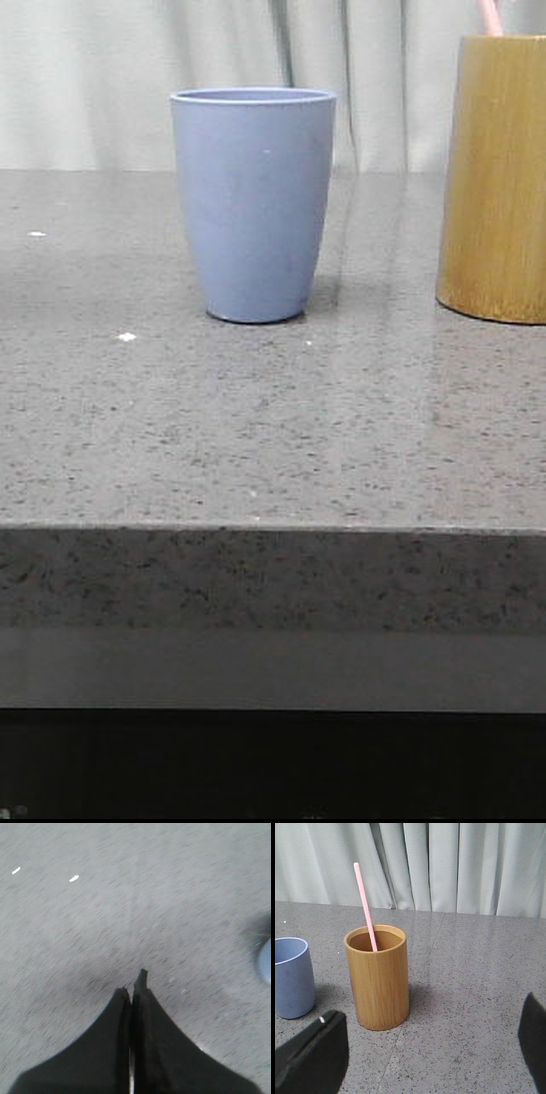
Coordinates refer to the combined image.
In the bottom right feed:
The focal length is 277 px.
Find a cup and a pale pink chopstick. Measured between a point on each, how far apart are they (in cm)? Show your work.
Cup: pixel (282, 976), depth ≈ 37.1 cm
Pale pink chopstick: pixel (365, 905), depth ≈ 38.5 cm
Offset across the image ≈ 14.3 cm
Depth offset = 38.5 - 37.1 = 1.4 cm
Distance = √(offset across the image² + depth offset²) = √(14.3² + 1.4²) = 14.4 cm
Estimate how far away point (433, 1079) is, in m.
0.332
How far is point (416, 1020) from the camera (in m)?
0.416
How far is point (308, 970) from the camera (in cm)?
40.0
